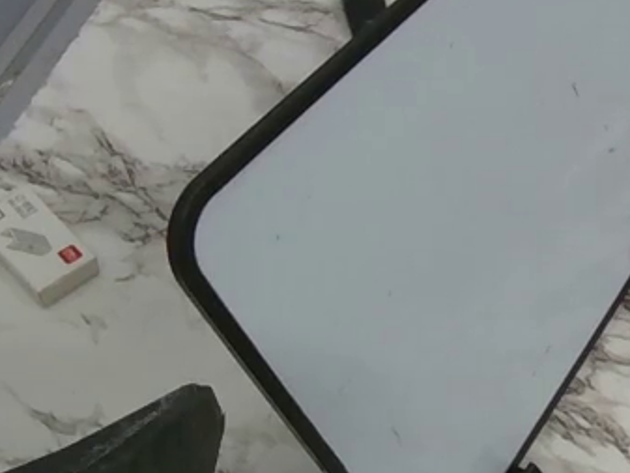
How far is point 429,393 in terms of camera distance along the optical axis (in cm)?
30.5

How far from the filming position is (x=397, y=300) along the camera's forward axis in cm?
28.5

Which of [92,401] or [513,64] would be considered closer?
[513,64]

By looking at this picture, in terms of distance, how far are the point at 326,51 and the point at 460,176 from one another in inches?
9.66

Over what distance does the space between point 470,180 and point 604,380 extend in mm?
172

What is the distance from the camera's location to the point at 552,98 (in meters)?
0.332

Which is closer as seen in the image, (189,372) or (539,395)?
(539,395)

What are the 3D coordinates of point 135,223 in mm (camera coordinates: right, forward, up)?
(-88, 447, 6)

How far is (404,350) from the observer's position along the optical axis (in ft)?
0.957

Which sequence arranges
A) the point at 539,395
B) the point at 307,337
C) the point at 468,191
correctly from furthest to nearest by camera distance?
the point at 539,395 → the point at 468,191 → the point at 307,337

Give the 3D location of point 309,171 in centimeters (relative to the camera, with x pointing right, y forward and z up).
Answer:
(-0.1, 24.9, 1.9)

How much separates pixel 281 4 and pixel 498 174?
10.71 inches

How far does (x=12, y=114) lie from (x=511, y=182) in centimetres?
29.0

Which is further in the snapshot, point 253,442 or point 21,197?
point 21,197

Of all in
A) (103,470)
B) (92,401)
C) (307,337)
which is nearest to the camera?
(103,470)

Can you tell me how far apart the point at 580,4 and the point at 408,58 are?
0.367 feet

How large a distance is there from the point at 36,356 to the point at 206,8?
24.1 centimetres

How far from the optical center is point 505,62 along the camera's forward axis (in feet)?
1.007

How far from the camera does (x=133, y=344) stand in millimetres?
410

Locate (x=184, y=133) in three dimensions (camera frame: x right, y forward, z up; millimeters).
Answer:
(-69, 480, 56)

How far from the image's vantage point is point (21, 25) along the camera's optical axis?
1.780ft

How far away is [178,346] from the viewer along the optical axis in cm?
41.0

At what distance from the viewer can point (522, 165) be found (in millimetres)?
325
